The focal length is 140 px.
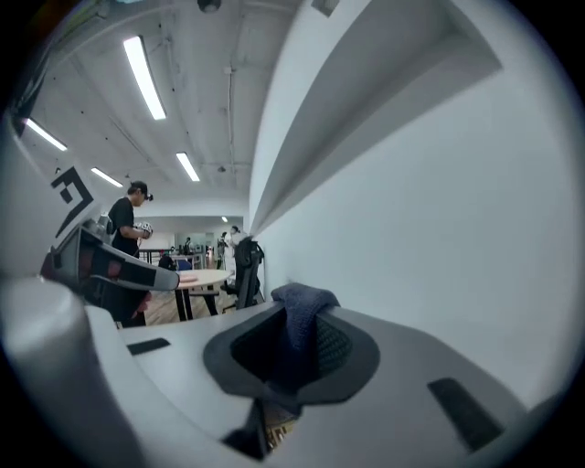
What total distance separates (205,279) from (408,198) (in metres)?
1.790

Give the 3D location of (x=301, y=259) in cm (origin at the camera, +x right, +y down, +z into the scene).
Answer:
(3.6, 13.6, 75.3)

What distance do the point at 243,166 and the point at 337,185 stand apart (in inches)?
130.92

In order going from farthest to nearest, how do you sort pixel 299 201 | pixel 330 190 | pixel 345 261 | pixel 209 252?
pixel 209 252
pixel 299 201
pixel 330 190
pixel 345 261

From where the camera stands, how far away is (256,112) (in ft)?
5.323

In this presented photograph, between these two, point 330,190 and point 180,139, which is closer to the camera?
point 330,190

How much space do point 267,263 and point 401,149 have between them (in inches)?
68.25

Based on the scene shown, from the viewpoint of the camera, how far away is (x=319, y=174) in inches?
21.72

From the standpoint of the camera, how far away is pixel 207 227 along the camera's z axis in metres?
5.072

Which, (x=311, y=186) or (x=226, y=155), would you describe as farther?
(x=226, y=155)

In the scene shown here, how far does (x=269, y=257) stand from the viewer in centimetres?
165.1

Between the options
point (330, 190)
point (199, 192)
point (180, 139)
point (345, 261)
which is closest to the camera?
point (345, 261)

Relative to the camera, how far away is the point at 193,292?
36.67 inches

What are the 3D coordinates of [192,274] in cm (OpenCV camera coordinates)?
(-135.1, 53.0, 153.8)

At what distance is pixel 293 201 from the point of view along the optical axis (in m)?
0.850

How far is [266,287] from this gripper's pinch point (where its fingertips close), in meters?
1.921

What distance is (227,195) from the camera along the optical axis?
13.848ft

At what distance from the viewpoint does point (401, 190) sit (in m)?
0.239

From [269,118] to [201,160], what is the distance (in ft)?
9.111

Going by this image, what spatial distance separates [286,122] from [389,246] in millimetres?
518

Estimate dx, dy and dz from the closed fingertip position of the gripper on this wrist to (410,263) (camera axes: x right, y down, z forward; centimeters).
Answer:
(24.0, 0.6, 11.9)

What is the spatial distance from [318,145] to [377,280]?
501mm

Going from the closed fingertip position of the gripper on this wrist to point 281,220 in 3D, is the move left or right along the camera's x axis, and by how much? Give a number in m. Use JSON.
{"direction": "left", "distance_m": 0.096}

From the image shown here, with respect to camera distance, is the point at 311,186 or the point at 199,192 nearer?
the point at 311,186

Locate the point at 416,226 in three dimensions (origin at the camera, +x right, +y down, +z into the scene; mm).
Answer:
(235, -16, 215)

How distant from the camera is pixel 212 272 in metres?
1.769

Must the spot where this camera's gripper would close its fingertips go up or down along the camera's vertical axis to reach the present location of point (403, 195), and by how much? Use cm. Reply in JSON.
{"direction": "up", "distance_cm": 13.5}
